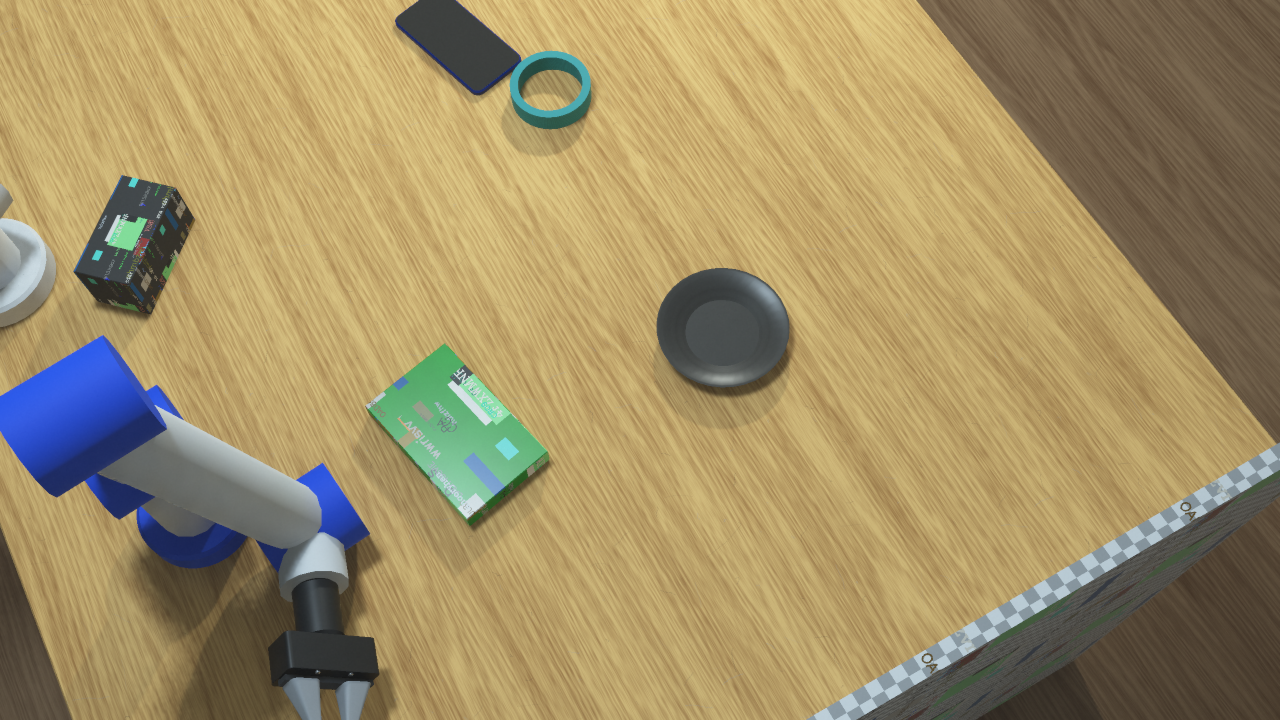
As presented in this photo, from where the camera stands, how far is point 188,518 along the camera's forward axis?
51.86 inches

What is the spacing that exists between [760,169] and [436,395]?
0.458 meters

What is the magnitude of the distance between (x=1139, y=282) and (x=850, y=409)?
361mm

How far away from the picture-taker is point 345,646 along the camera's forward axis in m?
1.265

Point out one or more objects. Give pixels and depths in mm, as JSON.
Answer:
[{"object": "plate", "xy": [722, 327], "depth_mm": 1480}, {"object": "phone", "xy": [459, 43], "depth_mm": 1641}]

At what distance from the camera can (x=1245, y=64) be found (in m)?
2.703

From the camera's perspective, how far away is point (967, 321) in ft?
4.866

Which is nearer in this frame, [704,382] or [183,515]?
[183,515]

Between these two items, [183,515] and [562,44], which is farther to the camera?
[562,44]

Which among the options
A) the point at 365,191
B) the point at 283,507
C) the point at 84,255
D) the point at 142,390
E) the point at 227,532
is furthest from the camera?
the point at 365,191

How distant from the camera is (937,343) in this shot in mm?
1472

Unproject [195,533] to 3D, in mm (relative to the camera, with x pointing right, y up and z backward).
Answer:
(-442, -173, -1353)

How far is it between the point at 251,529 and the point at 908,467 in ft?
2.159

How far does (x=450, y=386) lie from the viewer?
143.3cm

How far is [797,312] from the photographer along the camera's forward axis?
1.491 meters

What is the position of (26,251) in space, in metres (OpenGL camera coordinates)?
(-0.675, 0.119, -1.497)

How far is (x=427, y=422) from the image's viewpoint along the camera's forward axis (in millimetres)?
1416

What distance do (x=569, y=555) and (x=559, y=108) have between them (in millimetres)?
547
